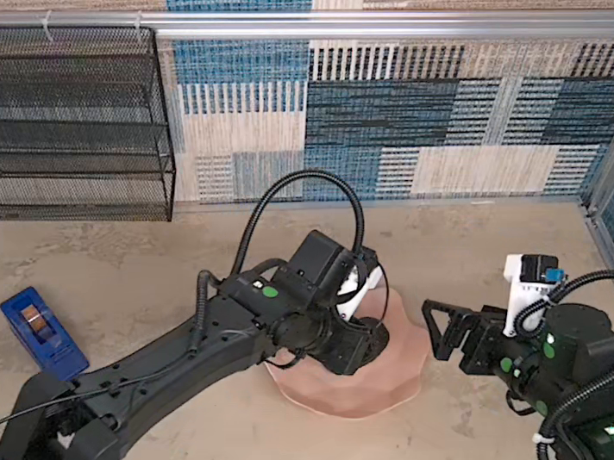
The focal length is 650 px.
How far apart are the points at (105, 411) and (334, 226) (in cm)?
77.6
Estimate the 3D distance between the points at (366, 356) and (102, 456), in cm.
44.6
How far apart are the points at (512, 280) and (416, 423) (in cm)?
32.1
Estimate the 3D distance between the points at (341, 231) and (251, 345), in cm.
63.3
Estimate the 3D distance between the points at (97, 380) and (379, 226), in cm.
78.4
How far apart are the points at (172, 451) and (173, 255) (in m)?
0.362
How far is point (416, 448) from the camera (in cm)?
93.8
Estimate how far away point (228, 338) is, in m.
0.580
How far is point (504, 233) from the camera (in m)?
1.197
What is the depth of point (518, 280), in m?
0.712
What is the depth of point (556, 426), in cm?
61.7
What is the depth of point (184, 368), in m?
0.548
